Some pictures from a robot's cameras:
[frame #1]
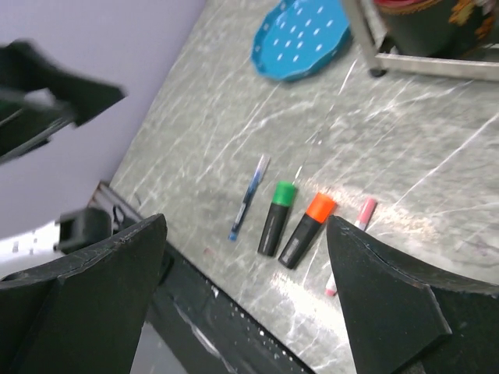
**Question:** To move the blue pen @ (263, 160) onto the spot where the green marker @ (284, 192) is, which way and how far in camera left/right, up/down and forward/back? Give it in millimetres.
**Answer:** 27 right, 50 down, 63 back

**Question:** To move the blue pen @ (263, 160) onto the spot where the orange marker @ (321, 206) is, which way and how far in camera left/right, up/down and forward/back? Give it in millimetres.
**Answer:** 69 right, 67 down, 104 back

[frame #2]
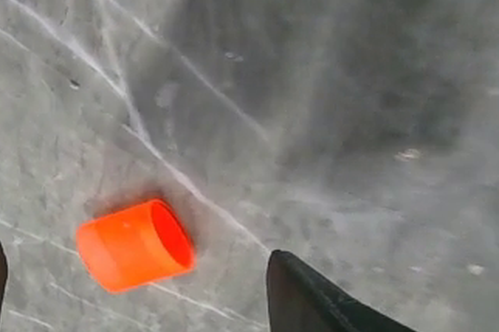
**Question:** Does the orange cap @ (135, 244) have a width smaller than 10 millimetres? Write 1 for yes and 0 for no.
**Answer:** 0

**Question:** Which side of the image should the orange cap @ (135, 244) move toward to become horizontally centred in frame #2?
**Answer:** right

